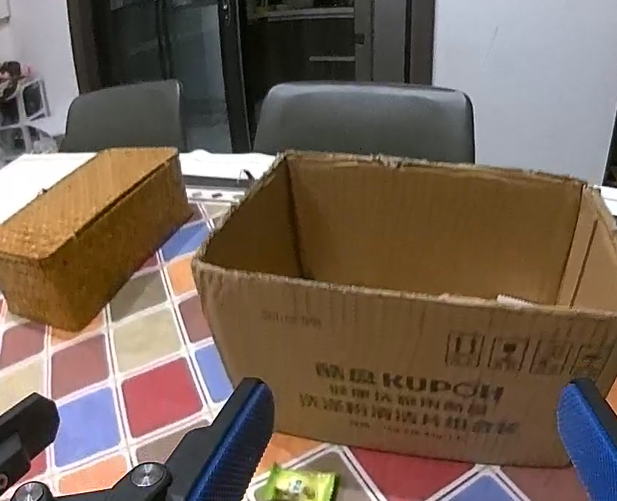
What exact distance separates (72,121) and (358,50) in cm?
104.0

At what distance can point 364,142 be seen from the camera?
28.30 inches

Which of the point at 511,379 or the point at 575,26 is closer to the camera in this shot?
the point at 511,379

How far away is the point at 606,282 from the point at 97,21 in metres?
2.157

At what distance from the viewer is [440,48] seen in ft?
4.013

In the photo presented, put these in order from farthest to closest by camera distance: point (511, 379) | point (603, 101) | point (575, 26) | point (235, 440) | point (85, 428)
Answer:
1. point (603, 101)
2. point (575, 26)
3. point (85, 428)
4. point (511, 379)
5. point (235, 440)

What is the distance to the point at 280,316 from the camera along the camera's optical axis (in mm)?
229

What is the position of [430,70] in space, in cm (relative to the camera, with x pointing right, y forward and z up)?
(35.0, 127.3, 55.1)

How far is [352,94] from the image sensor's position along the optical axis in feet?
2.359

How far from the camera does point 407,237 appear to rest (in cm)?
34.6

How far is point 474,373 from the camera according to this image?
21.0 cm

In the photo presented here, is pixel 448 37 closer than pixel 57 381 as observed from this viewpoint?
No

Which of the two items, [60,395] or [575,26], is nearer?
[60,395]

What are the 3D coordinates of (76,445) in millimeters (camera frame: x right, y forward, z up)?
(-199, 314, -153)

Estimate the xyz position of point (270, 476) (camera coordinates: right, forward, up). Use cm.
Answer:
(-3.1, 27.3, -14.6)

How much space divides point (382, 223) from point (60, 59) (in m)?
2.098

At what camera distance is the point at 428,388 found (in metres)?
0.227

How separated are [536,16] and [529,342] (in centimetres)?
124.5

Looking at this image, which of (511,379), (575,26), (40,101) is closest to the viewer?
(511,379)

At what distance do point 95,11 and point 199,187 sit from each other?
5.312ft

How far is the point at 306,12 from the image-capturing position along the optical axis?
3.160 m

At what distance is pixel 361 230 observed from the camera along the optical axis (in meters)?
0.356

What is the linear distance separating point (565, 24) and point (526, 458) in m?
1.258
